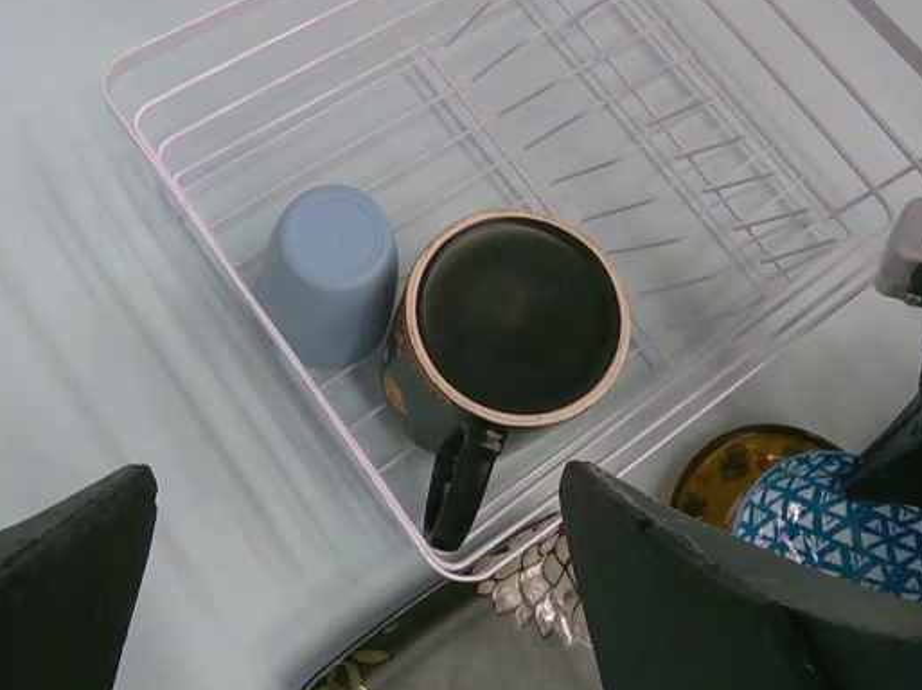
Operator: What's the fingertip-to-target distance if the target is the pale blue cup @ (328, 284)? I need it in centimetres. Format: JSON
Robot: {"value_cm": 17.7}
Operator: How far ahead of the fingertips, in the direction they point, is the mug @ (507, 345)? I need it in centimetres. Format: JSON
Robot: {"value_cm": 13.4}
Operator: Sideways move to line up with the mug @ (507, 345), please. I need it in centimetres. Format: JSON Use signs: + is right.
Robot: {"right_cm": 6.6}
